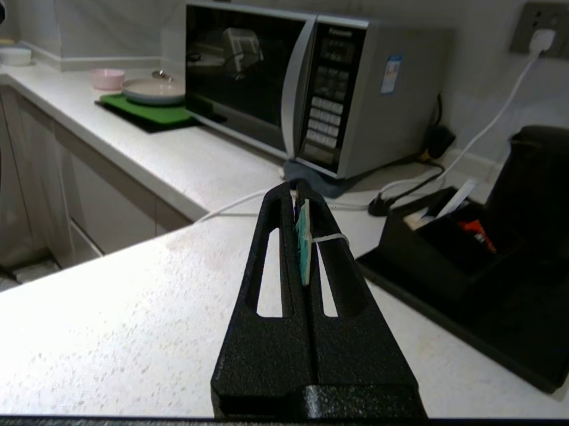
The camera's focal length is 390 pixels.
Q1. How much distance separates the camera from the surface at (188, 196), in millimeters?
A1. Maybe 650 mm.

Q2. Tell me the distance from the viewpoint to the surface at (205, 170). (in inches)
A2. The camera is 29.5 in from the surface at (205, 170).

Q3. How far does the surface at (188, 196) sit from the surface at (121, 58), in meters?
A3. Approximately 1.107 m.

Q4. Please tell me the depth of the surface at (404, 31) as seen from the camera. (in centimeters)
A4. Maybe 66.4 cm.

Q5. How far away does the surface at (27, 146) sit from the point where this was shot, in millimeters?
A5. Roughly 1379 mm from the viewpoint.

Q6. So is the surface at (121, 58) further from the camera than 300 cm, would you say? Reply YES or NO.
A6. NO

